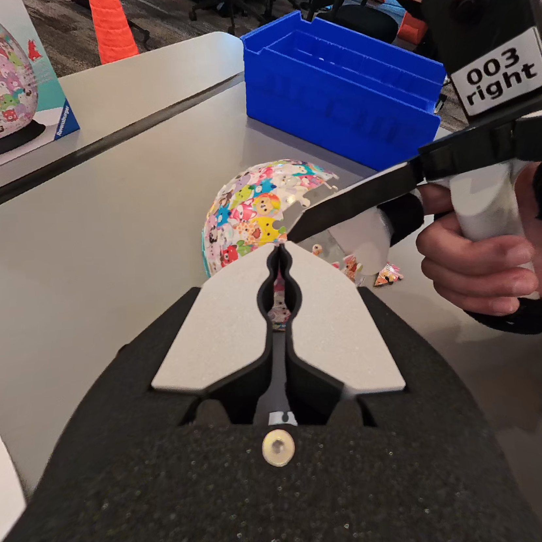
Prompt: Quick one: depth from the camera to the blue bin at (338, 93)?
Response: Along the camera's viewing axis, the blue bin at (338, 93) is 33.7 cm out.

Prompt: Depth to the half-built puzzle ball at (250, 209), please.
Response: Relative to the camera, the half-built puzzle ball at (250, 209) sits at a depth of 15.6 cm.

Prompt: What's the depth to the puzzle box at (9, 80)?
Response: From the lens, the puzzle box at (9, 80) is about 27.2 cm away.

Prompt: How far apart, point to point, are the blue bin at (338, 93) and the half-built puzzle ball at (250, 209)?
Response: Straight-line distance, the blue bin at (338, 93) to the half-built puzzle ball at (250, 209): 28.8 cm.

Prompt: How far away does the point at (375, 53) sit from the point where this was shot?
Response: The distance from the camera to the point at (375, 53) is 44.2 cm.

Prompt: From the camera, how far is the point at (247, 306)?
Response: The point at (247, 306) lies at roughly 8.7 cm from the camera.

